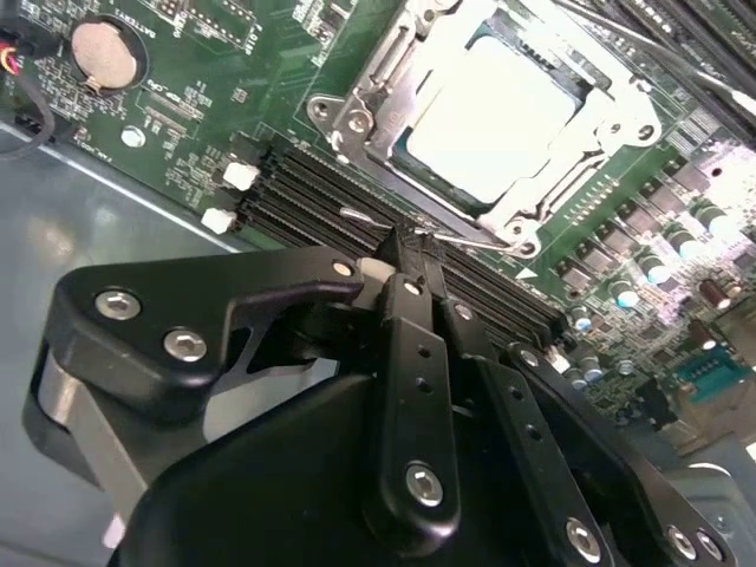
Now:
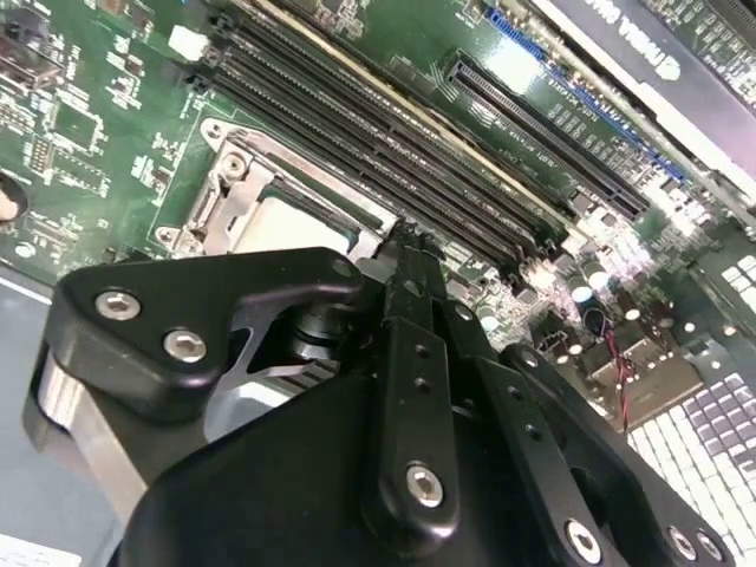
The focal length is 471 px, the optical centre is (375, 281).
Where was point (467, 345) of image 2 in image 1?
on the gripper
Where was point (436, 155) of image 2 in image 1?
out of view
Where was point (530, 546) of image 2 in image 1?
on the gripper
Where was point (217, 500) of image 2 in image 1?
on the gripper
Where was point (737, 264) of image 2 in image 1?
out of view
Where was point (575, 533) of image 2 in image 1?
on the gripper
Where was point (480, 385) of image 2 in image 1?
on the gripper
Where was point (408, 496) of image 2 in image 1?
on the gripper
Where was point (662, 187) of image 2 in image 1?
out of view
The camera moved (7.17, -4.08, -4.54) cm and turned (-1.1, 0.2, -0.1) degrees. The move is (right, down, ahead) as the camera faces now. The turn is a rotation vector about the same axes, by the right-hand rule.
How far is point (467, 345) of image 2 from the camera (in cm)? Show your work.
Match in image 1: it moves with the camera, so can't triangulate
Estimated depth: about 11.0 cm
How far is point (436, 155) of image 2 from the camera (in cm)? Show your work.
Match in image 1: out of view, so can't triangulate
Estimated depth: about 17.0 cm
